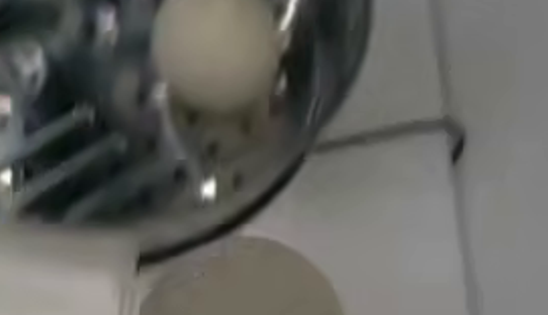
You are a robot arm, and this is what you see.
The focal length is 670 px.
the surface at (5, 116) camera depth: 0.352 m.
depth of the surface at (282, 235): 0.524 m.
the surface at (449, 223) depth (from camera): 0.568 m.
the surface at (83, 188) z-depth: 0.346 m.
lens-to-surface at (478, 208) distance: 0.571 m.
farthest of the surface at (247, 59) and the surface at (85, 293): The surface at (247, 59).
